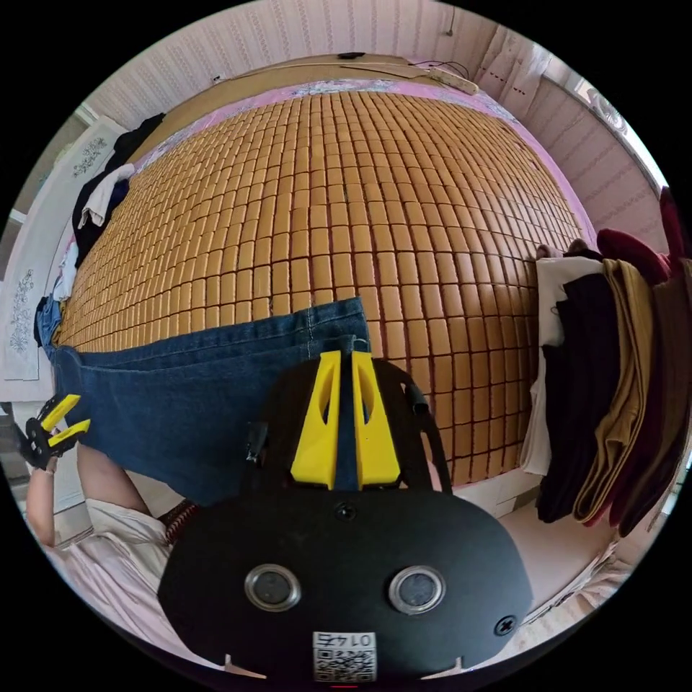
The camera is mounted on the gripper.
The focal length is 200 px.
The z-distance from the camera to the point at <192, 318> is 23 cm.
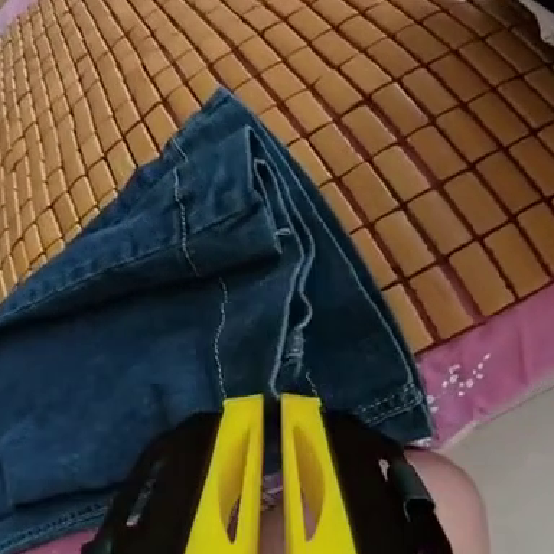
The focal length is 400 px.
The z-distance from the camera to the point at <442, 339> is 22 cm.
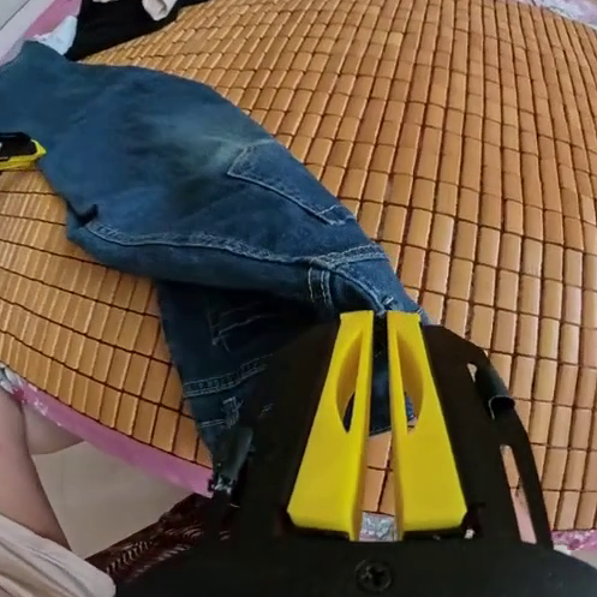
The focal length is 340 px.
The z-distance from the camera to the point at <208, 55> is 48 cm.
